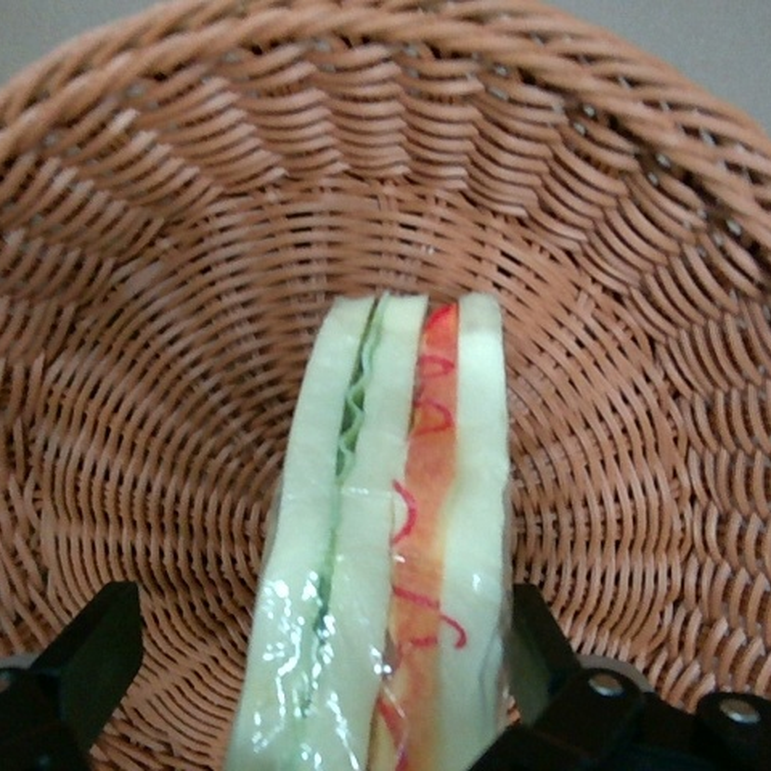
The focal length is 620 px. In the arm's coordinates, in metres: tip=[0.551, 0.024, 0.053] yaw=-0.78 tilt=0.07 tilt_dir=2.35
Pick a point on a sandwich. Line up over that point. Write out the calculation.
Sandwich: at (395, 514)
Going straight down, the gripper lands at: (327, 593)
Offset right in the picture ≈ 0.019 m
Offset up in the picture ≈ 0.032 m
Picture right, in the arm's axes = (cos(yaw), sin(yaw)) = (cos(-0.78), sin(-0.78)) = (0.711, -0.703)
Picture up, in the arm's axes = (-sin(yaw), cos(yaw)) = (0.703, 0.711)
Move = offset right · picture right + offset up · picture up = 0.019 · (0.711, -0.703) + 0.032 · (0.703, 0.711) = (0.036, 0.009) m
New position = tip + move = (0.551, 0.024) + (0.036, 0.009) = (0.587, 0.033) m
Distance to move = √(0.036² + 0.009²) = 0.037 m
Lined up before moving (within 0.02 m)? 0.037 ≥ 0.02, so no
